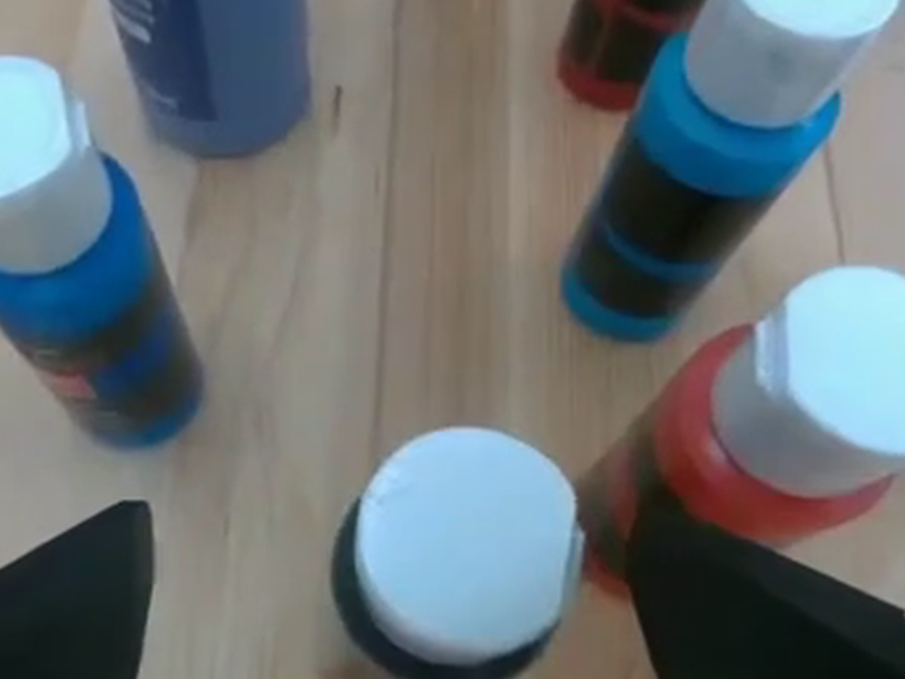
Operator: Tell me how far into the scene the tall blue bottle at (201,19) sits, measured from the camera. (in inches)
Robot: The camera is 7.5 in from the tall blue bottle at (201,19).
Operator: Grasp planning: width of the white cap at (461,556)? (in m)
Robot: 0.026 m
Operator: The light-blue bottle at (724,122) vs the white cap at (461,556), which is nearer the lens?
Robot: Going with the white cap.
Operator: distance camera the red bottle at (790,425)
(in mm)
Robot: Somewhere near 110 mm.
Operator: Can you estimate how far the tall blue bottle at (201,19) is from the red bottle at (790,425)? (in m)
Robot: approx 0.150 m
